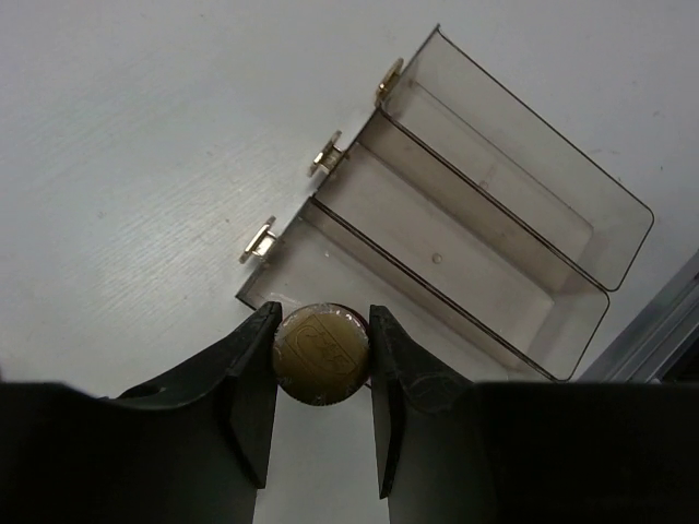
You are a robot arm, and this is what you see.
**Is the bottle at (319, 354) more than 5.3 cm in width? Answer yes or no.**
no

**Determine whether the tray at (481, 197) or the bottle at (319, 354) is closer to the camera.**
bottle

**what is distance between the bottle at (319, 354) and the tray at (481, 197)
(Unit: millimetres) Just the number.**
294

